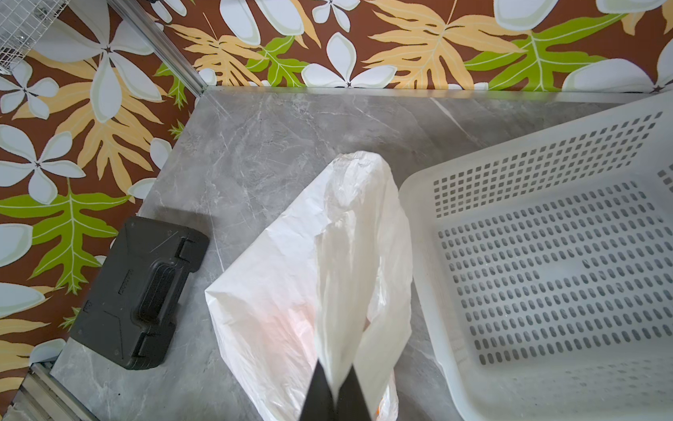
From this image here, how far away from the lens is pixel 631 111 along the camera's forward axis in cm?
30.0

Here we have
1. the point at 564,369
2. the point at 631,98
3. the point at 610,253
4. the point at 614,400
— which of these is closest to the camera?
the point at 614,400

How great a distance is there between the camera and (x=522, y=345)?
1.082 feet

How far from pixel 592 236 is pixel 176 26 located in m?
0.874

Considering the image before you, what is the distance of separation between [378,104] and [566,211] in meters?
0.351

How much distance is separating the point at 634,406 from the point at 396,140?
0.411 m

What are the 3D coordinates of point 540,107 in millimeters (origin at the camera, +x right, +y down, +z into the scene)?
(332, -157, 443)

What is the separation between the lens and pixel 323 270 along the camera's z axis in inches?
3.89

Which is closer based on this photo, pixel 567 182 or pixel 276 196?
pixel 567 182

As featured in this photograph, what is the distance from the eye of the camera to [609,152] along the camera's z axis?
0.338 meters

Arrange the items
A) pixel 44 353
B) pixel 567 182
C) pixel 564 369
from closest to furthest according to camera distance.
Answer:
pixel 564 369 → pixel 567 182 → pixel 44 353

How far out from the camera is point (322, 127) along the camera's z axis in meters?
0.567

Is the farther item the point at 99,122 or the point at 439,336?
the point at 99,122

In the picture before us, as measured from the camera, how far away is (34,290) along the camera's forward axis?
541 millimetres

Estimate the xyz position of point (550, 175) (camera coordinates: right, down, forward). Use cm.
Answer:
(28.3, -4.3, 35.9)

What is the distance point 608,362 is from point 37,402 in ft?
3.113

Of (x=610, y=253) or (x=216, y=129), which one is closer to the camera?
(x=610, y=253)

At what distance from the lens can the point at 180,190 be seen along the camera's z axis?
628 mm

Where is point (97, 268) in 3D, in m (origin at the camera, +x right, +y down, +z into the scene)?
(-0.586, 0.132, 0.640)

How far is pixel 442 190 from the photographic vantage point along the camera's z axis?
0.362 meters

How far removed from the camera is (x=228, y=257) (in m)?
0.515

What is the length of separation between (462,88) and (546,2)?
0.167 m

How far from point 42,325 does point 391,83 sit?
89.4 cm
